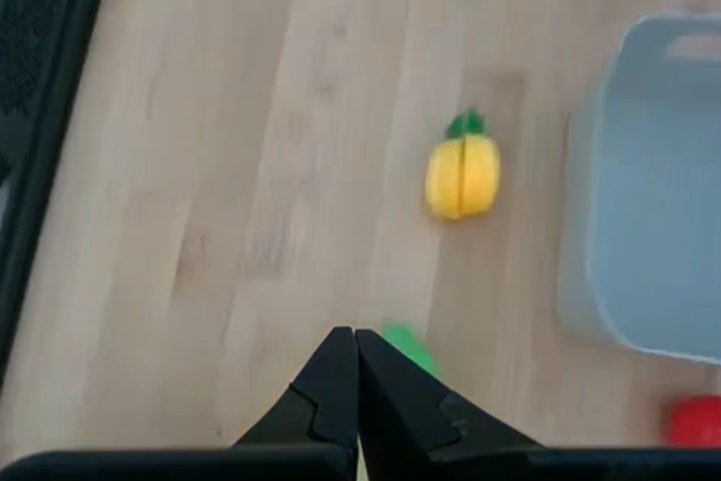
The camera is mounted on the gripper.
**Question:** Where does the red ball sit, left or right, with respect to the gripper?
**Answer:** right

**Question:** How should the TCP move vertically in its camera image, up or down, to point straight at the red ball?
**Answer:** down

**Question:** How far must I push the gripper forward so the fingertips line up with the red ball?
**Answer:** 13.8 centimeters

